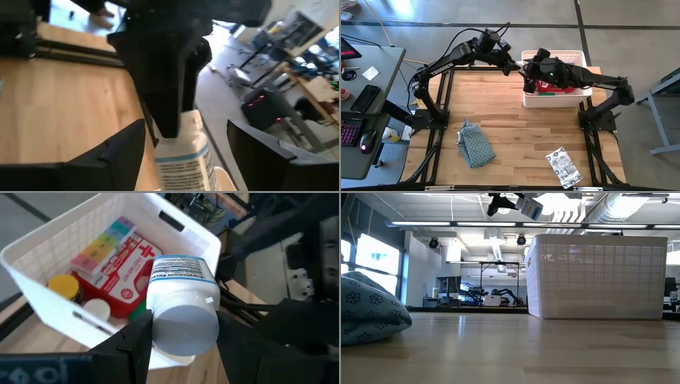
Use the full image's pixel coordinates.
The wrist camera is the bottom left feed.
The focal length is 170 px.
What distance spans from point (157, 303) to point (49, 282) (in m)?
0.280

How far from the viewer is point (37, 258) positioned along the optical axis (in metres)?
0.270

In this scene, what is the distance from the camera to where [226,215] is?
1438 millimetres

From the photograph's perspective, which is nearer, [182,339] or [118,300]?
[182,339]

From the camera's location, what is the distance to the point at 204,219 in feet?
8.275

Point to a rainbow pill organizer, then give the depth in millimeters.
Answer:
(103, 243), 422 millimeters

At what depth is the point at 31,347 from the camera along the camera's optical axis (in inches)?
13.76

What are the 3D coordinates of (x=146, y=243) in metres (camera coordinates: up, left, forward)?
(0.142, 0.072, 0.528)

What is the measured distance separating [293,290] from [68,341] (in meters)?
3.616

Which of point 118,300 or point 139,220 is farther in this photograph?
point 139,220

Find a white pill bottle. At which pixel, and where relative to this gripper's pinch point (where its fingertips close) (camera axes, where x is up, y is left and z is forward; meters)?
[177,272], offset (0.031, 0.005, 0.007)

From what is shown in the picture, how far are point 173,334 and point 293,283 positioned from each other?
3.875 meters

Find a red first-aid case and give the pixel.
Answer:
(127,267)

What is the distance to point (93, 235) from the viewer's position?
0.402 metres

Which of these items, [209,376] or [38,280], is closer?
[38,280]

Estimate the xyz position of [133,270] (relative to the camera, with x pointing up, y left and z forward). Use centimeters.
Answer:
(5.2, 9.8, 45.3)

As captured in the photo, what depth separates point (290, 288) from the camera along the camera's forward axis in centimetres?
303.5

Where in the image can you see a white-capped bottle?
(95, 309)

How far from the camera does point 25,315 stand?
0.365m

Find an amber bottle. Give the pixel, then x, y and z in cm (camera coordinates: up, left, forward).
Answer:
(63, 288), at (0.3, 19.0, 30.2)

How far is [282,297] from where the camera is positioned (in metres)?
2.737

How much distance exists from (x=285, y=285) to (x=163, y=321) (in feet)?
11.712
